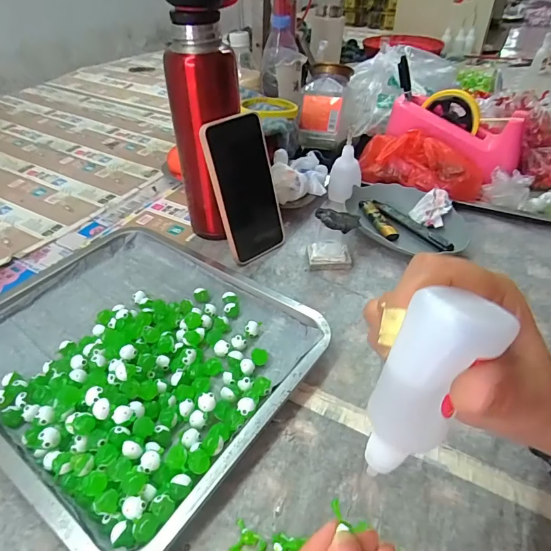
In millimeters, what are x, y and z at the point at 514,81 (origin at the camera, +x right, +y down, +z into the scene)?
(630, -511, 1075)

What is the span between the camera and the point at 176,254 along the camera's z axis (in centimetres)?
48.3

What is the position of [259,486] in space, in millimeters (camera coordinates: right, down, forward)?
(-12, 155, 299)

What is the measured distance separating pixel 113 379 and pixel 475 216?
19.16 inches

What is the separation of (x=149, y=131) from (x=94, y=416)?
64.1 centimetres

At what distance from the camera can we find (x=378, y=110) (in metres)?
0.682

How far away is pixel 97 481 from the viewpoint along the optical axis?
0.916 feet

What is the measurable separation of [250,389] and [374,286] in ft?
0.635

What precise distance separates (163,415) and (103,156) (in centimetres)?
55.2

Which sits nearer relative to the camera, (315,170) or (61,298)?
(61,298)

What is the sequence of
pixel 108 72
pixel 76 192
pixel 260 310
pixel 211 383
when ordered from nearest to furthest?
pixel 211 383, pixel 260 310, pixel 76 192, pixel 108 72

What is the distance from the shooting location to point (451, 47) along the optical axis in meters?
1.170

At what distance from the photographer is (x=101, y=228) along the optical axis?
0.556 metres

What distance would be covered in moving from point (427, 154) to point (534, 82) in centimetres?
78.7

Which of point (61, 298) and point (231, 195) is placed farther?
point (231, 195)

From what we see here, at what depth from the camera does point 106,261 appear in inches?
19.36

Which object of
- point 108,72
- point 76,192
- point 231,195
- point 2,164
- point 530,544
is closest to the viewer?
point 530,544

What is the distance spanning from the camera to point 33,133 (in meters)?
0.789

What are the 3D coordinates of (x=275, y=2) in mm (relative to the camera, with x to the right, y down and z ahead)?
(-1, -487, 729)

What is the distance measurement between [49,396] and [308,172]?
39.8 cm

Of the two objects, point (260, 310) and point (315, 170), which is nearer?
point (260, 310)

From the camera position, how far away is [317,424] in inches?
13.23

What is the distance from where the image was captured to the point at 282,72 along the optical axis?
2.236 feet
